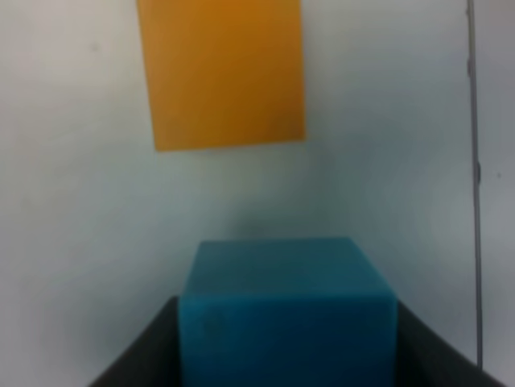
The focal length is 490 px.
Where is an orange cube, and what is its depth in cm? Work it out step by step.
Position in the image: (222, 72)
Edges: (147, 75), (303, 70)
Size in pixels = √((303 − 147)² + (75 − 70)²) = 156 px
True size ≈ 4.2 cm
Depth = focal length × true size / size in pixels = 490 × 4.2 / 156 = 13.2 cm
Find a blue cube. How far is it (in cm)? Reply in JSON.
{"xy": [286, 310], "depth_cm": 9.9}
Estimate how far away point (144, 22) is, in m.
0.126
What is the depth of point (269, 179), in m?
0.187
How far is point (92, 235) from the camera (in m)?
0.178
